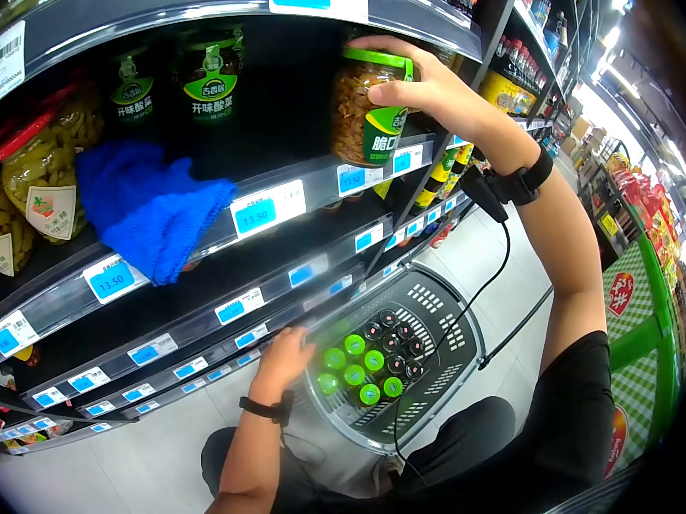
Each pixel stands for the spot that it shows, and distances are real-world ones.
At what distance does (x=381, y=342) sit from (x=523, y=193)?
27.58 inches

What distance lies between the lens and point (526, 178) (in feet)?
0.672

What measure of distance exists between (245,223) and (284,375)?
277mm

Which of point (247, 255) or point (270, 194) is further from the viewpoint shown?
point (247, 255)

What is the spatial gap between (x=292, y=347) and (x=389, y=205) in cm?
35.7

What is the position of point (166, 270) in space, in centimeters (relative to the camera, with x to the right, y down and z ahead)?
(-12.7, 1.1, 15.9)

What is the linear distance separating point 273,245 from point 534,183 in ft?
1.321

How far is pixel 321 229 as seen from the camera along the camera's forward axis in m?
0.487

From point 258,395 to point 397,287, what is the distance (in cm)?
56.6

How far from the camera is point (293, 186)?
256 millimetres

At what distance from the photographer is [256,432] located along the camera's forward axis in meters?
0.314

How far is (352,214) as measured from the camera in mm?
533

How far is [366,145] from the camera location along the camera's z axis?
0.230 metres

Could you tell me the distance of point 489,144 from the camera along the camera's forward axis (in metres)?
0.205

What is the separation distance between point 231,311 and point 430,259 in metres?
1.154

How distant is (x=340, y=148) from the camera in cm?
24.2

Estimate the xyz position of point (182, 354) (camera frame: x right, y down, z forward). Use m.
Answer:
(-0.319, 0.205, 0.436)

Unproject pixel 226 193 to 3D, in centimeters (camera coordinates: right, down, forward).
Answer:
(-9.3, -5.1, 19.1)

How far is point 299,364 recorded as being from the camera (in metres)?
0.426
